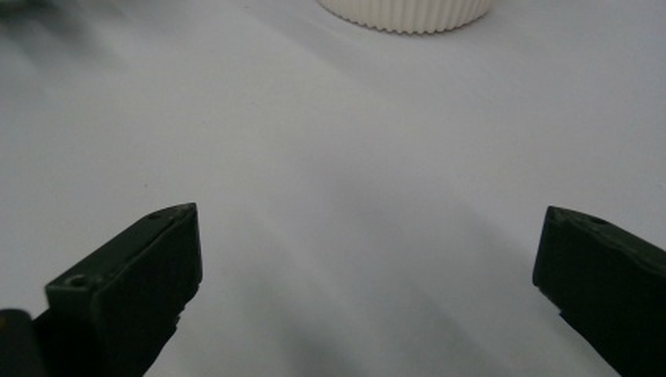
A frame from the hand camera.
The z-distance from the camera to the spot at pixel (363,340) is 11.8 cm.
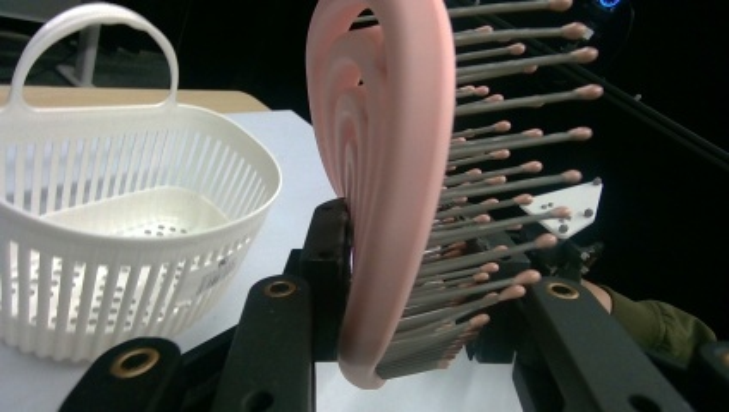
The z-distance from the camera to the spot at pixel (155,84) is 187.9 cm.
